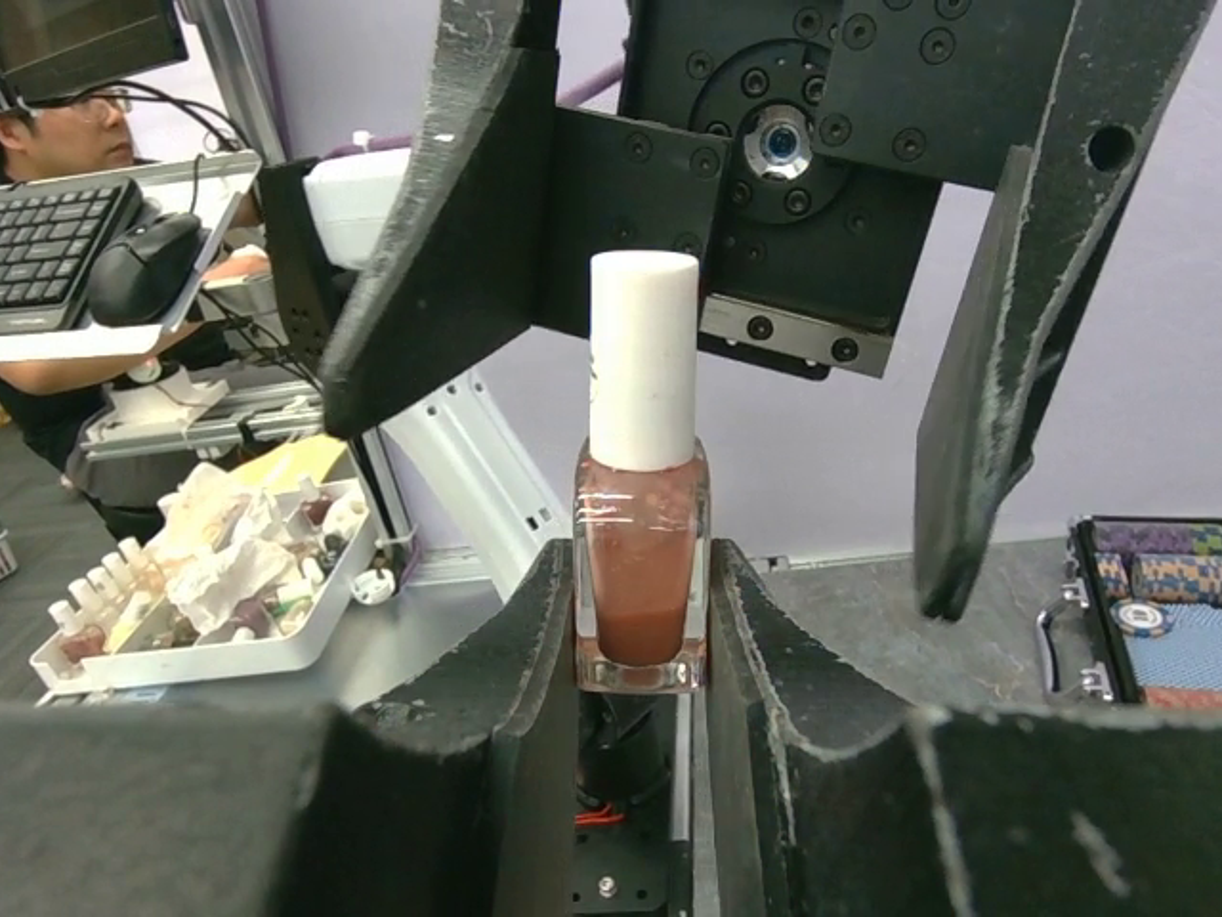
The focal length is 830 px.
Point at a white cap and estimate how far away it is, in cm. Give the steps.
Pixel: (646, 281)
Edge pixels: (644, 251), (644, 470)
Size in the image = 470 - 251 = 219 px
Actual size ~ 3.1 cm
Distance from the camera = focal length * actual size / size in the image = 830 * 3.1 / 219 = 11.7 cm
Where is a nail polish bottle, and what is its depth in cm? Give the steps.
Pixel: (640, 535)
Edge pixels: (641, 253), (641, 692)
Size in the image = 692 - 253 = 439 px
Actual size ~ 6.3 cm
Distance from the camera = focal length * actual size / size in the image = 830 * 6.3 / 439 = 11.9 cm
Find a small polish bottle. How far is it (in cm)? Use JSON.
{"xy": [79, 635], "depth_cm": 75.3}
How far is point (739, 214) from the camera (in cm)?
18.7
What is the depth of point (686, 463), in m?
0.122
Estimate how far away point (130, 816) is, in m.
0.031
